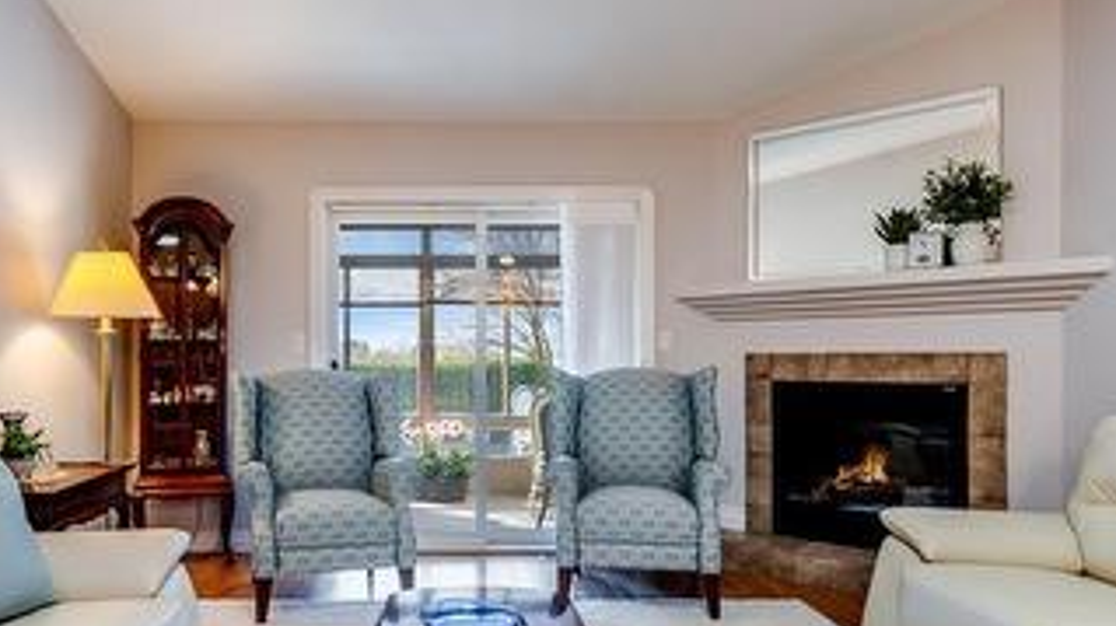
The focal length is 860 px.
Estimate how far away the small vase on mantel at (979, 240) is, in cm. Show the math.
Edges: (950, 242), (1001, 242)
Actual size ≈ 23.3 cm
Size in pixels = 1001 - 950 = 51 px
Depth = focal length × actual size / size in pixels = 860 × 23.3 / 51 = 392.9 cm
